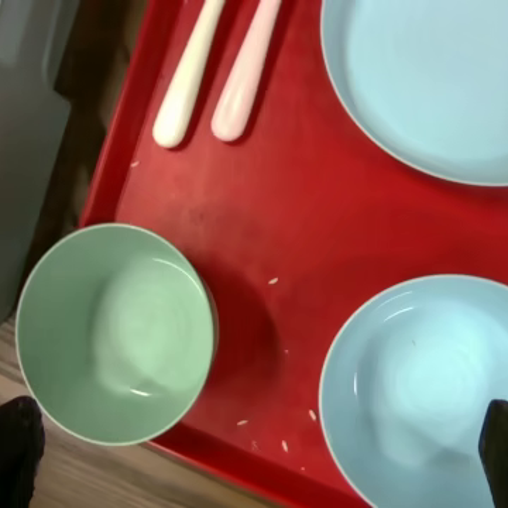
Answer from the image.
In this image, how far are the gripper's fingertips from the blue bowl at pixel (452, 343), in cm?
18 cm

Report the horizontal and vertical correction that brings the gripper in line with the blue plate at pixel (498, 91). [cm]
13 cm to the right; 5 cm up

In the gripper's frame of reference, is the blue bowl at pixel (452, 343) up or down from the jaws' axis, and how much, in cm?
8 cm down

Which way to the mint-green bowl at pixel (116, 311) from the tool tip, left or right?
left

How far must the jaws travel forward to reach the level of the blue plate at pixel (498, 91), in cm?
19 cm

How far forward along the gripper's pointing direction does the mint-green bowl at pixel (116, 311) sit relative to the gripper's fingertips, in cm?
18 cm

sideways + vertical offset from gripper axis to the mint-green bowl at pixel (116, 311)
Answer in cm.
9 cm to the left; 8 cm down

